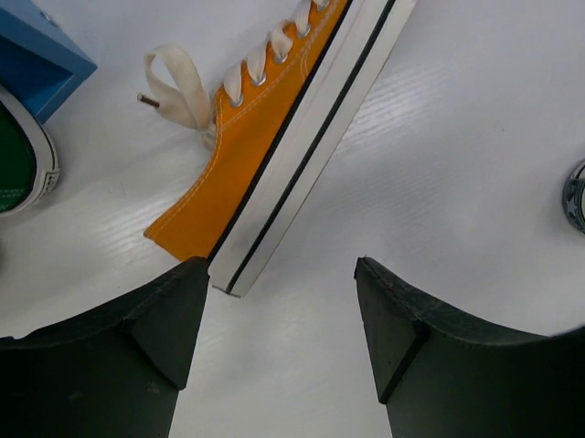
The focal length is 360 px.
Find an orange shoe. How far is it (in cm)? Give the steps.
Position in the image: (281, 113)
Edge pixels: (155, 49), (331, 152)
Apparent span = √((331 − 155)² + (152 − 49)²) = 204 px
True span ≈ 9.1 cm
Distance from the camera = focal length × true span / apparent span = 360 × 9.1 / 204 = 16.1 cm
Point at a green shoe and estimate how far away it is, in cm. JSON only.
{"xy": [29, 164], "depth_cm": 20.0}
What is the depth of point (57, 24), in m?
0.23
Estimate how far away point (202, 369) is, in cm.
26.0
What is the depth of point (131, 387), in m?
0.08
